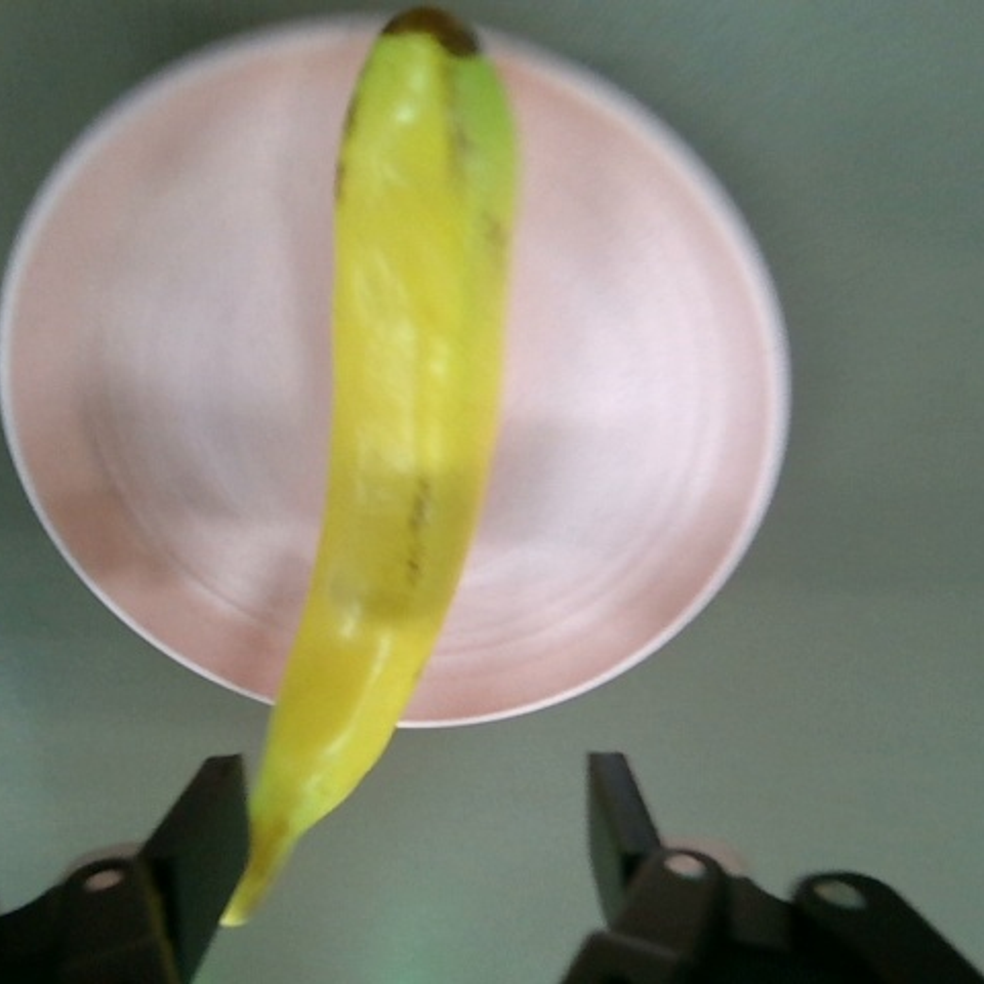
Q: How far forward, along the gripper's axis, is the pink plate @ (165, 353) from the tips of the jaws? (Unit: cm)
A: It's 5.3 centimeters.
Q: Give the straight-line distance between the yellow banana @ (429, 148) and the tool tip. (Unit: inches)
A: 4.8 inches away.
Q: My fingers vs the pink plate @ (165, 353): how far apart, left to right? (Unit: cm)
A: Maybe 6.7 centimeters left.
